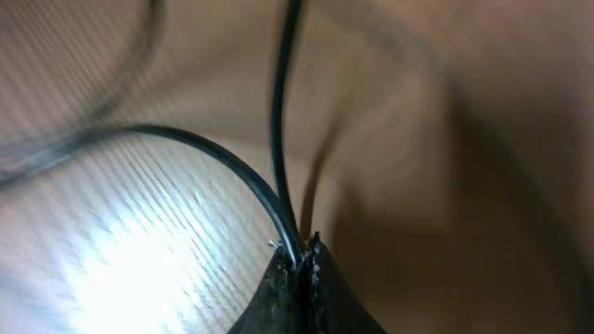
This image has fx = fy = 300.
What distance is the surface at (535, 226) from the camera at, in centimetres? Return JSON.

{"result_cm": 13.1}

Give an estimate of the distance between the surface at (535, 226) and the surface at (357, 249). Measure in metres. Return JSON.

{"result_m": 0.079}

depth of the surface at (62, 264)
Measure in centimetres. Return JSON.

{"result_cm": 13.6}

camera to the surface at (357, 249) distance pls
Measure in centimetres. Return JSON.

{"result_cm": 13.2}

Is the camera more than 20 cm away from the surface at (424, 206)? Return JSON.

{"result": false}

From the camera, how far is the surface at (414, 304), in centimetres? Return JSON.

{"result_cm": 12.9}

